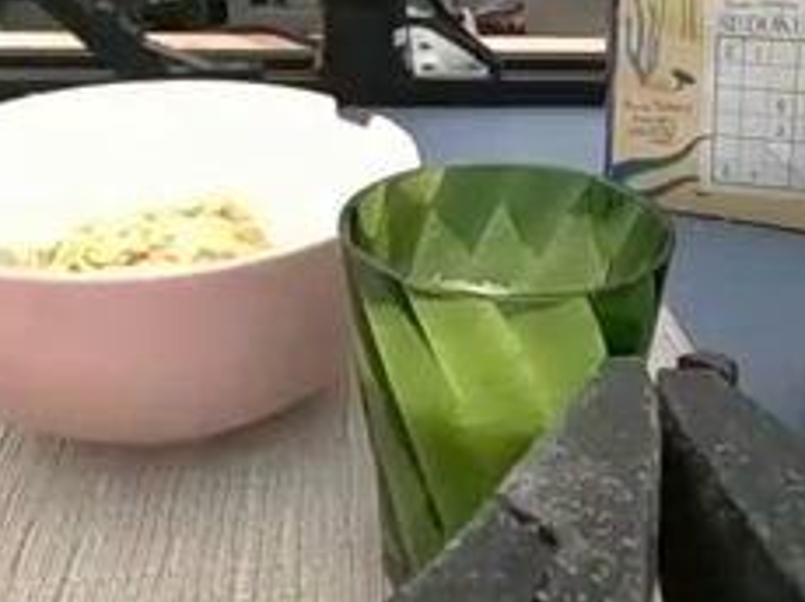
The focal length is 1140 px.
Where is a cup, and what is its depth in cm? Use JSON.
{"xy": [509, 253], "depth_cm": 34.8}
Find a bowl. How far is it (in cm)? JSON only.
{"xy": [120, 355], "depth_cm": 32.4}
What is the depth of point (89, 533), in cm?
34.7
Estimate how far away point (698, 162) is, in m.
0.588
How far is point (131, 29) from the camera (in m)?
0.720
